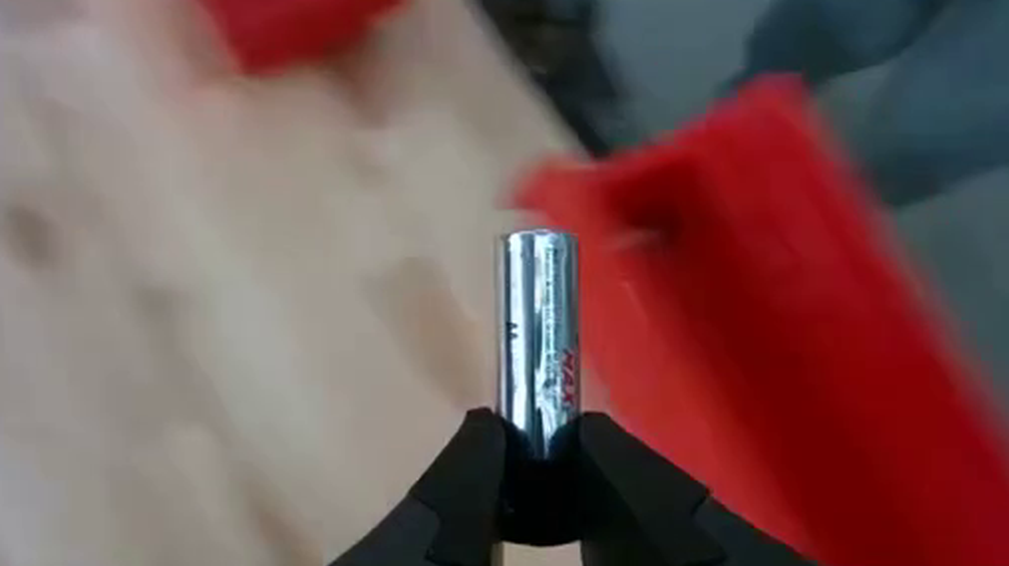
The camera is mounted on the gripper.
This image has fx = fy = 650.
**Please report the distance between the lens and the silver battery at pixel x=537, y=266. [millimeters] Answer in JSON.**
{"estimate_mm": 105}

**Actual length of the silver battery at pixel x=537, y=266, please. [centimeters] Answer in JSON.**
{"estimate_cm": 3.7}

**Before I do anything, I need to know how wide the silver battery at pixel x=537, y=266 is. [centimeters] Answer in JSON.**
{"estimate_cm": 1.3}

